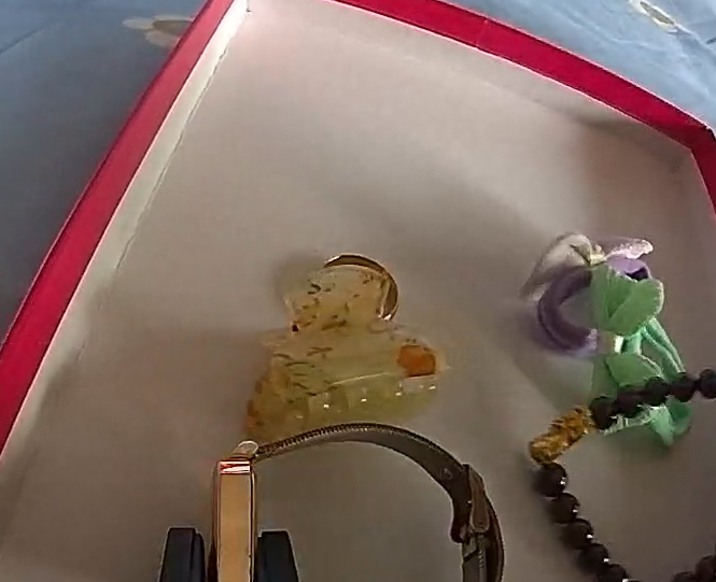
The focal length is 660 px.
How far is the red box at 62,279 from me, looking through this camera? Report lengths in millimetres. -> Approximately 129 mm.
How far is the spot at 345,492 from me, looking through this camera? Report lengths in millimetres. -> Approximately 141 mm.
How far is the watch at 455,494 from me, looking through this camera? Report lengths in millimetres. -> Approximately 138 mm.
